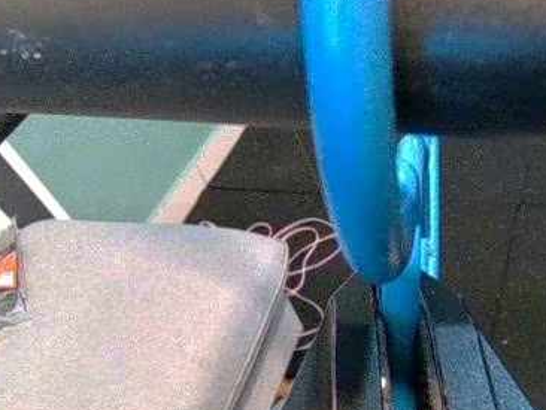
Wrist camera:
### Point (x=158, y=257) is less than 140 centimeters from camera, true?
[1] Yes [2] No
1

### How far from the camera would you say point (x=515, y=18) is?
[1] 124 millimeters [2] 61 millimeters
2

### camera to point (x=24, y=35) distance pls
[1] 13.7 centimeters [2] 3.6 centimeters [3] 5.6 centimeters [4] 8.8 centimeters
4

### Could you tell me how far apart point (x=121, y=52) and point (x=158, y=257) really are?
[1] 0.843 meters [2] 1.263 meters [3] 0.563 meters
1

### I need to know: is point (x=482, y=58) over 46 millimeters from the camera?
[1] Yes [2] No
1

